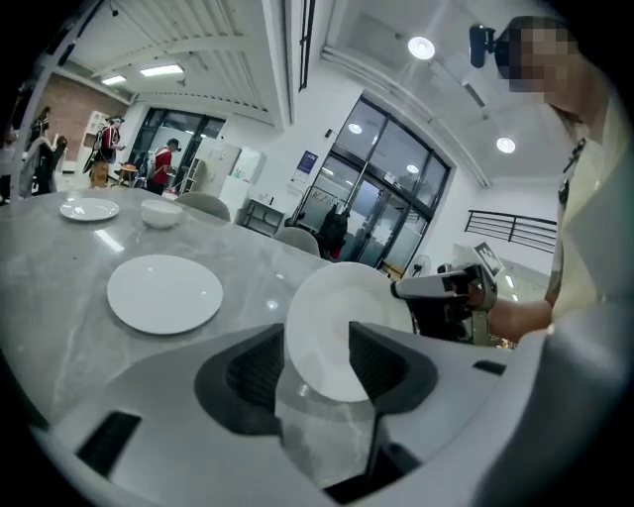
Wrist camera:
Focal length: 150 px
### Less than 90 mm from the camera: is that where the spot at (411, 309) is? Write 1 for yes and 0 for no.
0

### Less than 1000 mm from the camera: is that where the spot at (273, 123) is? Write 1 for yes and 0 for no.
0

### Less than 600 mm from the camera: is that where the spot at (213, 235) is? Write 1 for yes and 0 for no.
1

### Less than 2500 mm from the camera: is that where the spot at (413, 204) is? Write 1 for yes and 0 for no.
0

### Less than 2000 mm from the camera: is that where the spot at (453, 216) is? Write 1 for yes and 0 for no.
0

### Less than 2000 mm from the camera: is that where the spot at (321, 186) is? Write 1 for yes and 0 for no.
0

